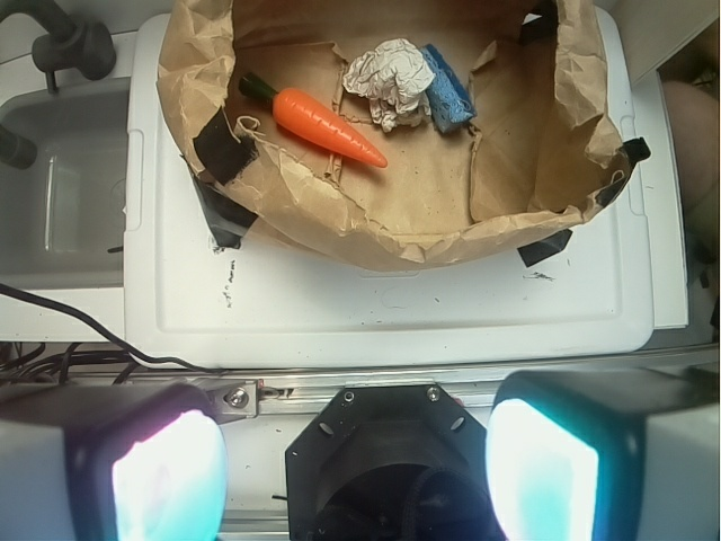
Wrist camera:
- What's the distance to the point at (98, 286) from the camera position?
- 29.0 cm
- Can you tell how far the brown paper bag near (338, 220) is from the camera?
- 16.3 cm
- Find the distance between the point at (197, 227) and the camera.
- 28.5 cm
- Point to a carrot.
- (328, 126)
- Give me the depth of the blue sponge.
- 26.0 cm
